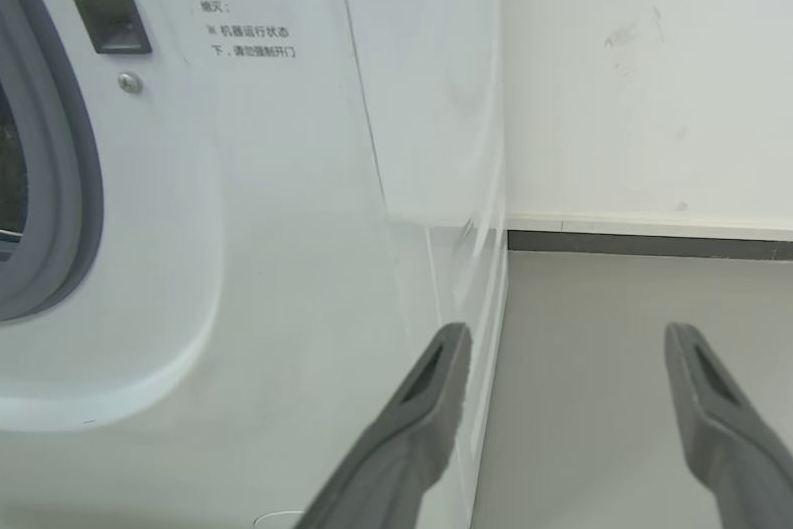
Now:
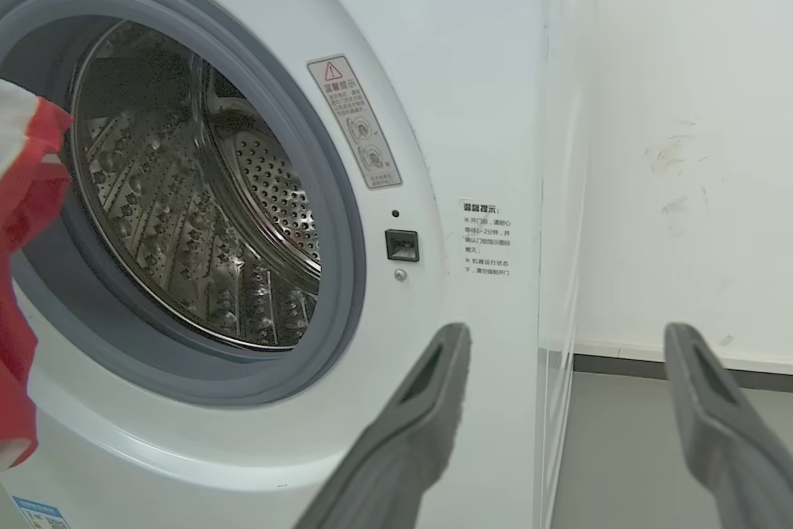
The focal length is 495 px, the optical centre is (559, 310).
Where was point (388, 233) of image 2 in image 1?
[82, 1]
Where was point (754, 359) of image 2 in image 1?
[708, 224]
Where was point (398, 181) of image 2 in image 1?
out of view
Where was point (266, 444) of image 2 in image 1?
[54, 370]
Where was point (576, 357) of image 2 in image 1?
[509, 234]
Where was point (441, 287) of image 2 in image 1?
[194, 94]
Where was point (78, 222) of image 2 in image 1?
out of view
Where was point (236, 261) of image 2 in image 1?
hidden
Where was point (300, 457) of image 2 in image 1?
[100, 383]
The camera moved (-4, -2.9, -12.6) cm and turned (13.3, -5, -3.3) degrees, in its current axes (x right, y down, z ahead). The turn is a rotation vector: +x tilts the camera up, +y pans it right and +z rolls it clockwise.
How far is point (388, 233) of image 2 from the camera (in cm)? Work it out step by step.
Match in image 1: (82, 1)
Lens distortion: too large to triangulate
Depth ≈ 33.9 cm
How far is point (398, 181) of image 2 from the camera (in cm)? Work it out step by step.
Match in image 1: out of view, so can't triangulate
Depth ≈ 32.4 cm
